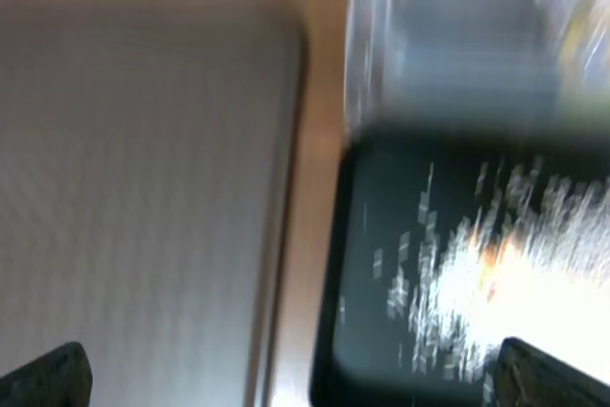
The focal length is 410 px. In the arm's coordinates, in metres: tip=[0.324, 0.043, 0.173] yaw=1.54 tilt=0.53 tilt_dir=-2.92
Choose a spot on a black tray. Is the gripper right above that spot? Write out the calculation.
Black tray: pixel (382, 401)
Spot straight below the gripper: (324, 302)
Error right in the image: about 0.038 m
Error up in the image: about -0.064 m
Image right, in the arm's axes = (cos(yaw), sin(yaw)) = (cos(1.54), sin(1.54)) = (0.031, 1.000)
Image up, in the arm's axes = (-sin(yaw), cos(yaw)) = (-1.000, 0.031)
Move = error right * image right + error up * image up = 0.038 * (0.031, 1.000) + (-0.064) * (-1.000, 0.031) = (0.065, 0.036) m
Target = tip + move = (0.324, 0.043) + (0.065, 0.036) = (0.389, 0.079) m
Length of the move = sqrt(0.065^2 + 0.036^2) = 0.074 m
Lined up (within 0.02 m)? 0.074 >= 0.02, so no
